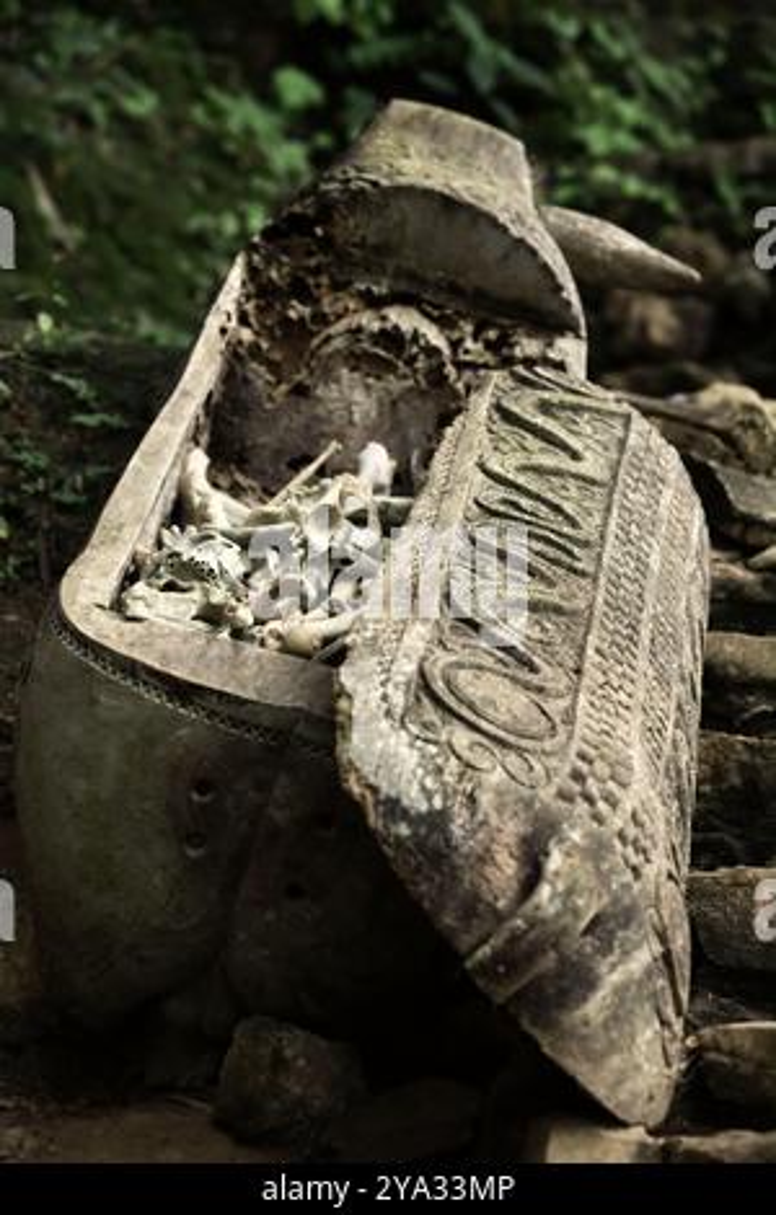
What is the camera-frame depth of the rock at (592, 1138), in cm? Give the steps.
Opposite edges: (525, 1141), (661, 1141)
True span across the line of sight ≈ 34.7 cm
Span in the image = 661 - 525 = 136 px
Focal length ≈ 2140 px
Distance from the camera = focal length × true span / span in the image = 2140 × 34.7 / 136 = 546.0 cm
